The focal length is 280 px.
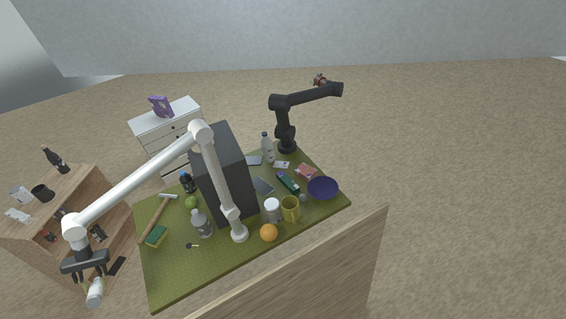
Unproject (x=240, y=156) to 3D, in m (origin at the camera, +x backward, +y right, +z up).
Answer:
(-1.132, -0.169, 0.011)

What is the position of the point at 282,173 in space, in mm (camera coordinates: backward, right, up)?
(-1485, -2, -75)

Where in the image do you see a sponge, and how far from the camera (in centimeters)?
(156,236), 129.5 centimeters

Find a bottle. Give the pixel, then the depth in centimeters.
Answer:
(267, 148), 153.3 centimeters

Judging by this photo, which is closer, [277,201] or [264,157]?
[277,201]

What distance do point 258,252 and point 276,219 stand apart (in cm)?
16.4

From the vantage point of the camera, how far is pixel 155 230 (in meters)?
1.319

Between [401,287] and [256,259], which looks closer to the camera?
[401,287]

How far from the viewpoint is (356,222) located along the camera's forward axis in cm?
104.2

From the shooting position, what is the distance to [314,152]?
9.585 feet

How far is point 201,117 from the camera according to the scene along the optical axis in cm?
279.4

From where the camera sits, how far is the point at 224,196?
1.059m

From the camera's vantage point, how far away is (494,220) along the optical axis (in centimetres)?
214.3

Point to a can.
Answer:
[273,210]

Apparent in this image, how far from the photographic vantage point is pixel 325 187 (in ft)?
4.668

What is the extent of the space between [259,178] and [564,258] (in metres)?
2.119

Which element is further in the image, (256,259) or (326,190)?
(256,259)

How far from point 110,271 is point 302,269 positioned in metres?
1.877

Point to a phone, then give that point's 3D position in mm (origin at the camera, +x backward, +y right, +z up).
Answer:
[262,186], at (-1473, -107, -140)

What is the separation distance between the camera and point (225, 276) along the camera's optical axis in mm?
2072

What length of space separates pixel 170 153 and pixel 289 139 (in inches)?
31.75
